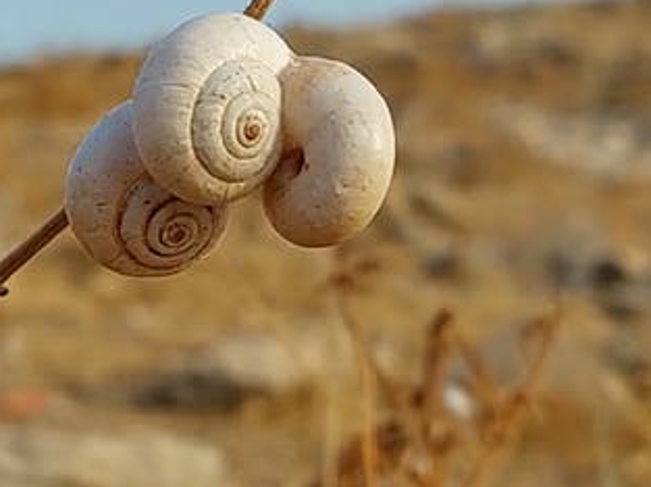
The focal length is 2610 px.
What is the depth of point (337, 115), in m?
0.204
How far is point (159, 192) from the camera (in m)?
0.206
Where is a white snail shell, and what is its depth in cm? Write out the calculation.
Pixel: (213, 107)
Edges: (194, 198), (231, 13)
Size in the image = √((231 - 194)² + (198 - 13)²) = 189 px
Actual size ≈ 1.5 cm
Depth = focal length × actual size / size in the image = 2610 × 1.5 / 189 = 20.7 cm
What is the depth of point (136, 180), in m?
0.207
